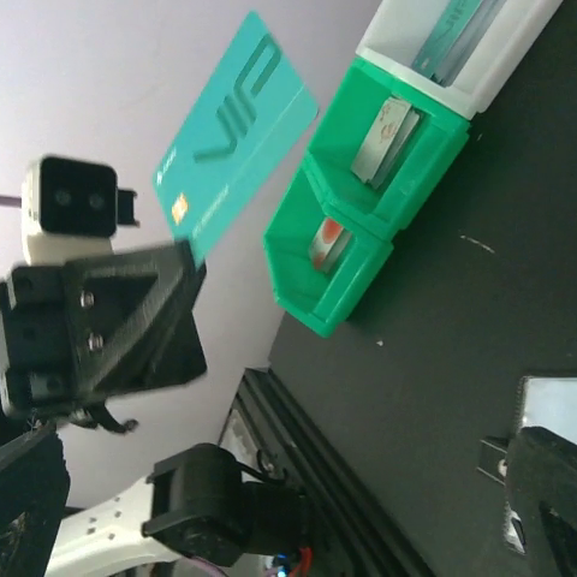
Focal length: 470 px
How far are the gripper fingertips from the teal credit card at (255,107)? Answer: About 11.4 centimetres
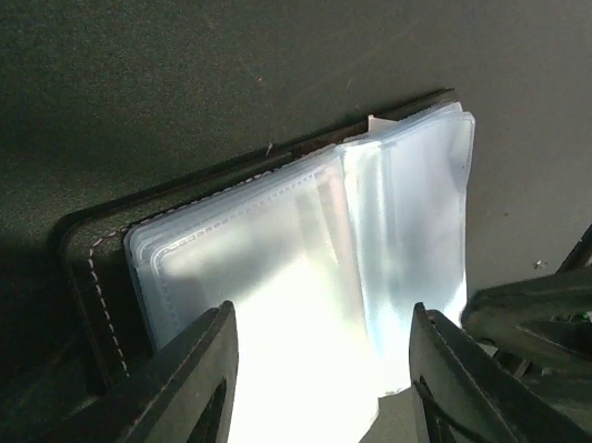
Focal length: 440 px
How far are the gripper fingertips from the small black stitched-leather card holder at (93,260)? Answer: About 4.9 centimetres
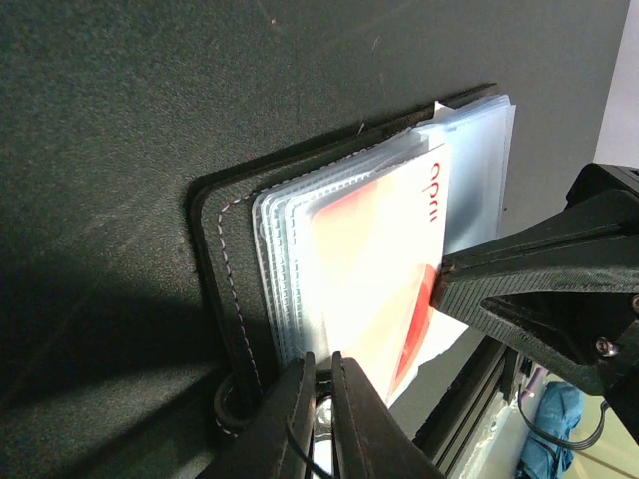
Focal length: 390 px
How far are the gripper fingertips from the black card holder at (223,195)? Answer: About 5.1 centimetres
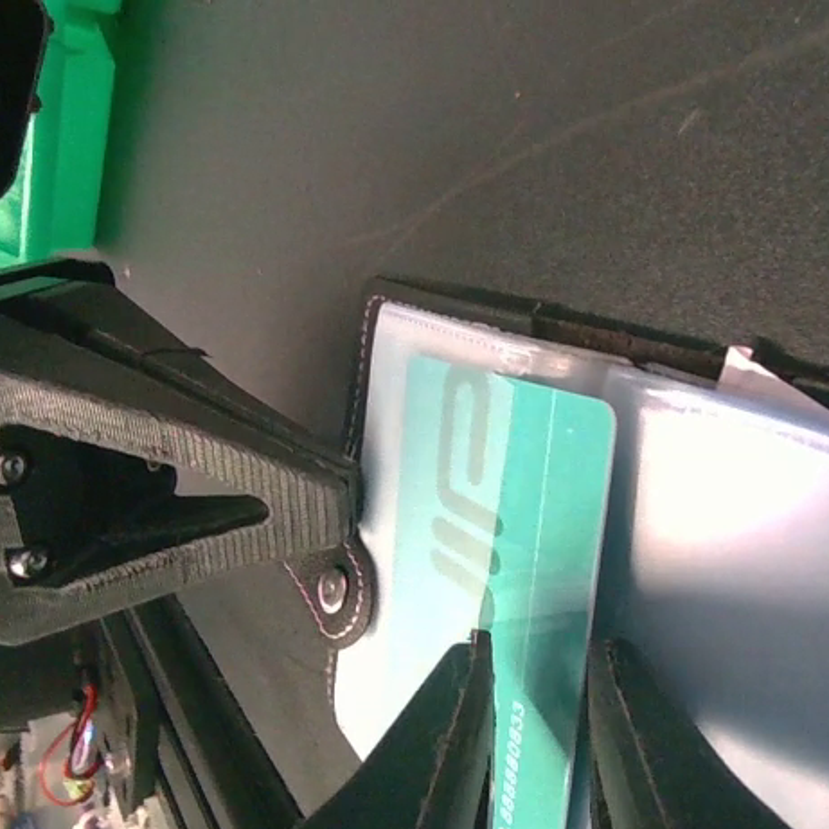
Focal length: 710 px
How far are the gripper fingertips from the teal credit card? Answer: About 3.1 centimetres
